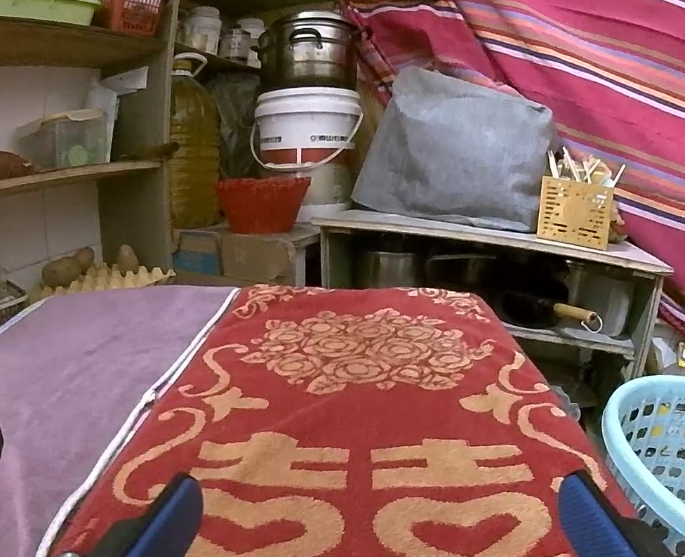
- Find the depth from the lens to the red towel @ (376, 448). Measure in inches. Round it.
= 11
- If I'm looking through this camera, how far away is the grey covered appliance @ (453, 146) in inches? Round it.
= 36
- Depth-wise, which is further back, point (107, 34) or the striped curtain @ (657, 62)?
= striped curtain @ (657, 62)
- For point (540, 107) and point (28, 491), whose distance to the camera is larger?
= point (540, 107)
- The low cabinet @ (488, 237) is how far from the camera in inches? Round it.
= 33
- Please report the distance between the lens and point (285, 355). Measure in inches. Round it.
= 16
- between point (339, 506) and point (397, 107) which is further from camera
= point (397, 107)
